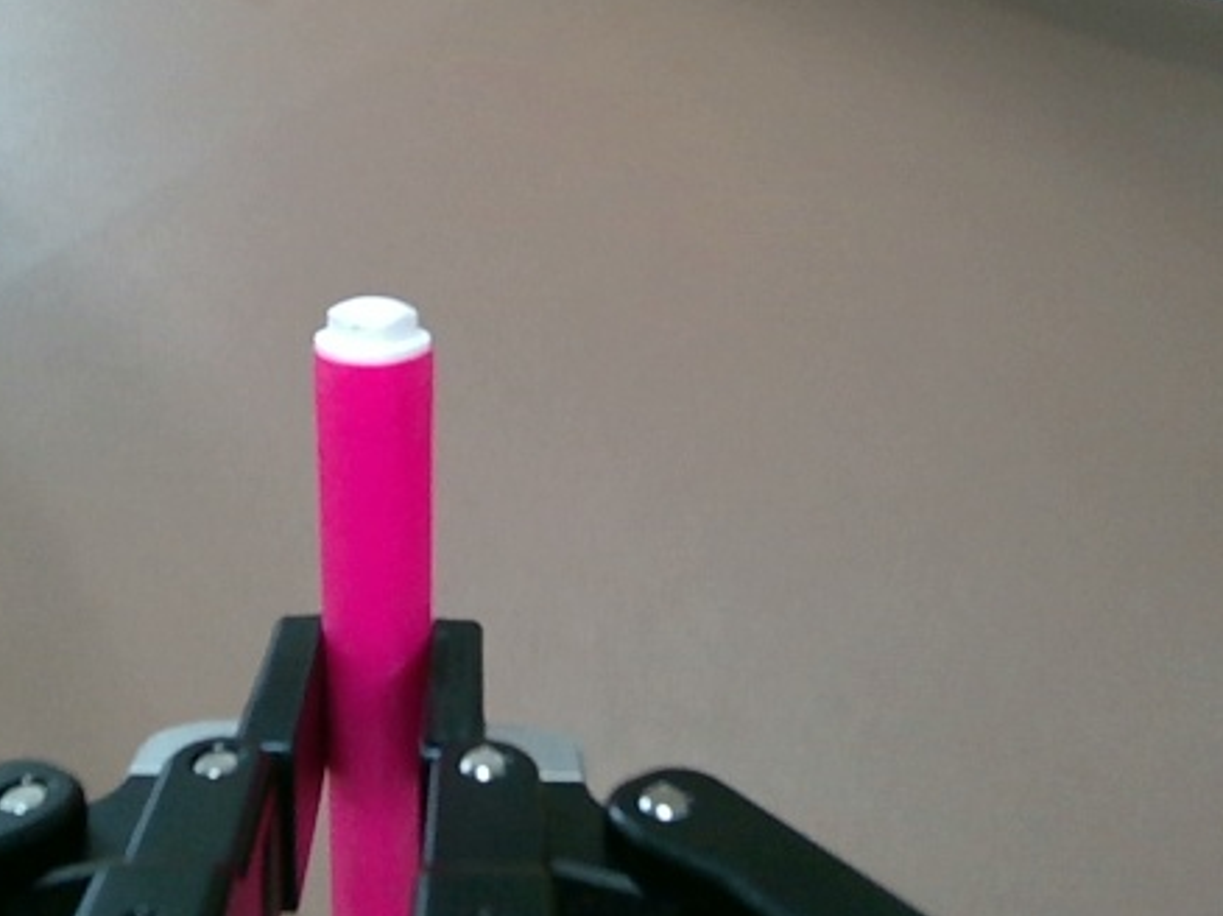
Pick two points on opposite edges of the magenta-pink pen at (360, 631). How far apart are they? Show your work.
True span ≈ 1.4 cm
Edges: (322, 631), (431, 631)
Span in pixels = 431 - 322 = 109 px
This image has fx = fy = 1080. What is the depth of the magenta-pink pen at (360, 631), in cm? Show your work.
Distance = focal length × true span / span in pixels = 1080 × 1.4 / 109 = 13.9 cm
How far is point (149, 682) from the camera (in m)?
0.355
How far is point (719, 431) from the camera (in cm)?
38.7
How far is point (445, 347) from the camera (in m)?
0.428
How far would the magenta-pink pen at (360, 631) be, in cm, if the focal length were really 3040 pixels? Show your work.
Distance = focal length × true span / span in pixels = 3040 × 1.4 / 109 = 39.0 cm
